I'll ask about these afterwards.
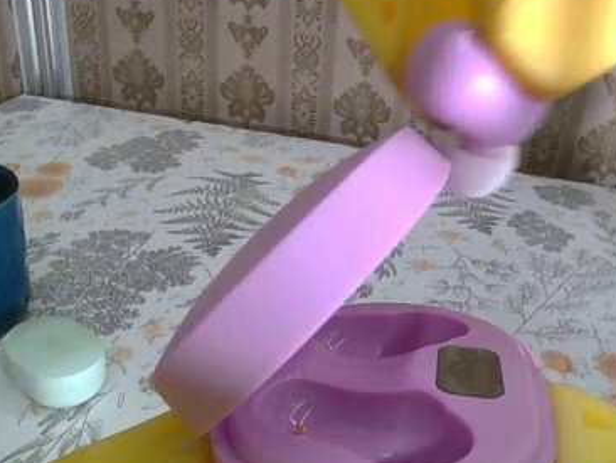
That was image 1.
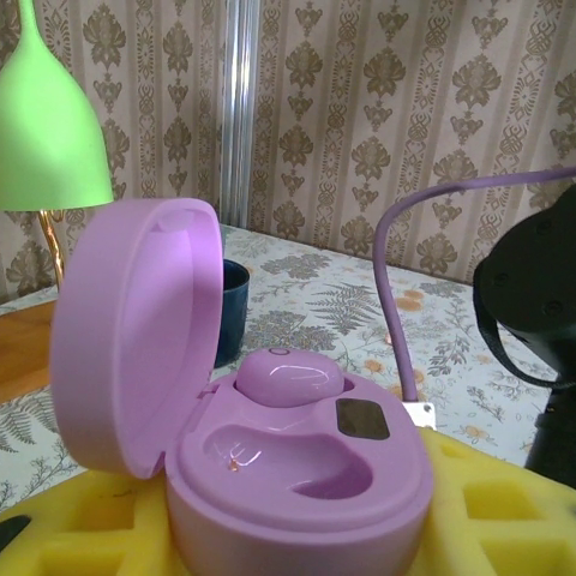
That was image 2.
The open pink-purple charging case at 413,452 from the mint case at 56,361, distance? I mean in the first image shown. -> Straight line: 31.8 cm.
